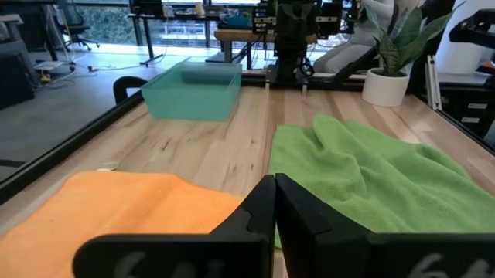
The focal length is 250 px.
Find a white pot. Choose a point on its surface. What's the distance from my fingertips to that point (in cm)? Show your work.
Where the fingertips would meet: at (273, 185), depth ≈ 11.0 cm
White pot: at (384, 89), depth ≈ 62.0 cm
Ahead = object depth - fingertip depth = 62.0 - 11.0 = 51.0 cm
Right of the fingertips ≈ 32.4 cm
Down from the fingertips ≈ -14.8 cm
Straight-line distance = √(ahead² + right² + down²) = √(51.0² + 32.4² + (-14.8)²) = 62.2 cm
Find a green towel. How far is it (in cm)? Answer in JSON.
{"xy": [389, 181], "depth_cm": 33.4}
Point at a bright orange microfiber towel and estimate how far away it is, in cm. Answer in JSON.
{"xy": [105, 201], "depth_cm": 31.2}
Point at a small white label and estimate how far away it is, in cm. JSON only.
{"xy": [473, 105], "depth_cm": 63.6}
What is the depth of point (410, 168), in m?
0.376
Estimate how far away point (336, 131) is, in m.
0.456
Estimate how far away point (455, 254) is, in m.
0.035
